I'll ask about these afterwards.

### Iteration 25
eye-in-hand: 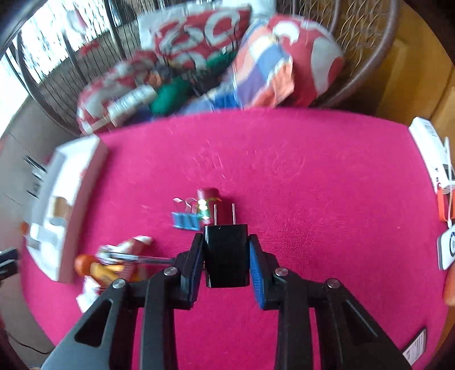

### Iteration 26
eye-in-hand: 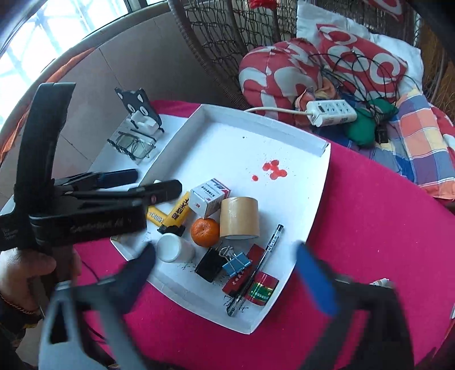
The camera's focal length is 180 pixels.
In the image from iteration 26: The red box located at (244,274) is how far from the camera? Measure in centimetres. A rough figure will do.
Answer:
20 centimeters
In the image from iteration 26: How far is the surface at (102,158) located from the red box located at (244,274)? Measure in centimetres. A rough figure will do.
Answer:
39 centimeters

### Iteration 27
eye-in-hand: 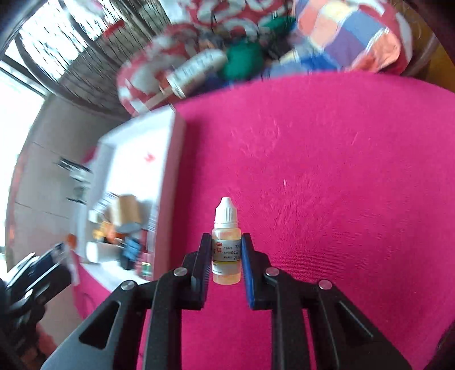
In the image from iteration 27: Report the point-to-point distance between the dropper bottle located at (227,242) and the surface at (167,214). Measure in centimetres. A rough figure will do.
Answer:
13 centimeters
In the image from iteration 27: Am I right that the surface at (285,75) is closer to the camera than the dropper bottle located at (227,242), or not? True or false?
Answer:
false
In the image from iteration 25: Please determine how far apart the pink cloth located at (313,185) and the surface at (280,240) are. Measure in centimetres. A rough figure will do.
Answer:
8 centimeters
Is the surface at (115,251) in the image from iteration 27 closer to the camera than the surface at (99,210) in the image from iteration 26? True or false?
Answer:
false
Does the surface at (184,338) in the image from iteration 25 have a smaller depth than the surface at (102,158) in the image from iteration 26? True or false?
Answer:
true
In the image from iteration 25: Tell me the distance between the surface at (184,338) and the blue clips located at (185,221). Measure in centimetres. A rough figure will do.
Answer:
14 centimeters
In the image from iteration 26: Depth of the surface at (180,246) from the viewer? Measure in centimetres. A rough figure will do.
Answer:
18 centimeters
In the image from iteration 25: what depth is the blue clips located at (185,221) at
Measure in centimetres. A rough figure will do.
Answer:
19 centimeters
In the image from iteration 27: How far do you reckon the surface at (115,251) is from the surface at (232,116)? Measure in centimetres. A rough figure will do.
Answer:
29 centimeters
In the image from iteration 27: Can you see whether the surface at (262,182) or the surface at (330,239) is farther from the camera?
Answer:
the surface at (262,182)
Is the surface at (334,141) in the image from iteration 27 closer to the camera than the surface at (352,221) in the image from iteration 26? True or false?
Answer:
true
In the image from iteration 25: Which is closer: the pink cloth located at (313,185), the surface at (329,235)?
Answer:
the surface at (329,235)
